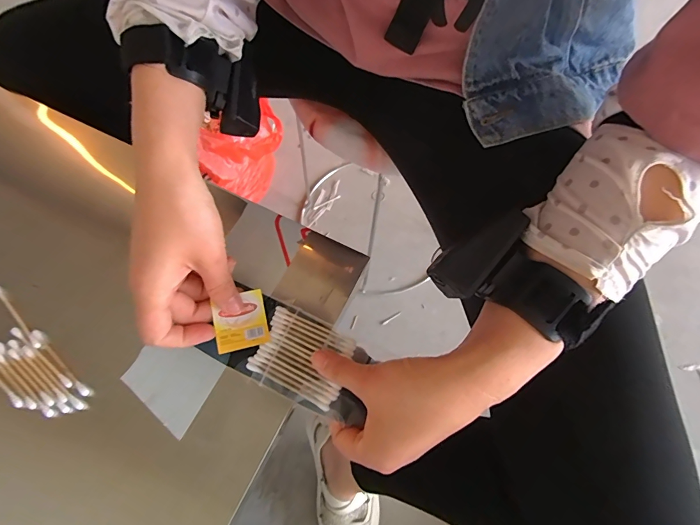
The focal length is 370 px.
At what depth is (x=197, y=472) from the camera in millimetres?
261

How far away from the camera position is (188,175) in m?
0.24

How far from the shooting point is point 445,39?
281 mm

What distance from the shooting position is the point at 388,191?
0.87 m

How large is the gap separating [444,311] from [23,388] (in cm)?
65.8

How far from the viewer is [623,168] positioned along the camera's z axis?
0.21 metres

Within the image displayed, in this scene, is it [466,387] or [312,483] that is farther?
[312,483]

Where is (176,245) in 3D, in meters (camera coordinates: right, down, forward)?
(-0.110, -0.011, 0.235)

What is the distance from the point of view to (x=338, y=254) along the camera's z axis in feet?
1.09

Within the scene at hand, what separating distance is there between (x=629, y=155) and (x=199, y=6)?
0.27 metres

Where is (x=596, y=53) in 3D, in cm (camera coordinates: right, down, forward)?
(20.4, -17.3, 30.3)

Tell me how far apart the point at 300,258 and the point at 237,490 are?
0.579 ft

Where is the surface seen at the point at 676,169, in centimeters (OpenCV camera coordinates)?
(17.9, -5.1, 20.2)

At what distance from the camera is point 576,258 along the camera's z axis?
21.2cm

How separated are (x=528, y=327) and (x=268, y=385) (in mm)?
188

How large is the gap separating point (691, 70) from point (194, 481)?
1.252 ft

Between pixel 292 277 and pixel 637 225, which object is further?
pixel 292 277

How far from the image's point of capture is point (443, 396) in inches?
8.47

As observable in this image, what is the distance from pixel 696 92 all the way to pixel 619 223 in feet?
0.24

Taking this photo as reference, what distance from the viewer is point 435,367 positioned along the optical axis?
22.6cm

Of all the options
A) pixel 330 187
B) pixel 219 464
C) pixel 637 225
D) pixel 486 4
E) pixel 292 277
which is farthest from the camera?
pixel 330 187

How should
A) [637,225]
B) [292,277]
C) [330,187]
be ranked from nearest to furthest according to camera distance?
[637,225] → [292,277] → [330,187]

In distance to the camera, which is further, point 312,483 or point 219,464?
point 312,483
